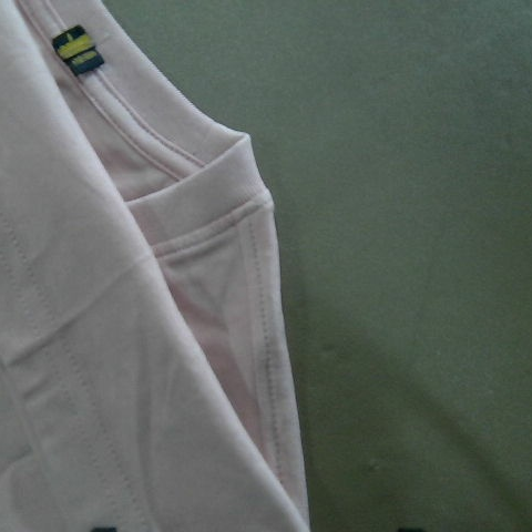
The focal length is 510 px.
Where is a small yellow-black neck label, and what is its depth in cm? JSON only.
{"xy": [73, 44], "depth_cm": 17.4}
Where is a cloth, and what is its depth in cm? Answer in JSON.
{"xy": [73, 368], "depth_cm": 15.7}
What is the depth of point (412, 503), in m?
0.152
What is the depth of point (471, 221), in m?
0.165
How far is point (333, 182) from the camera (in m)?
0.168
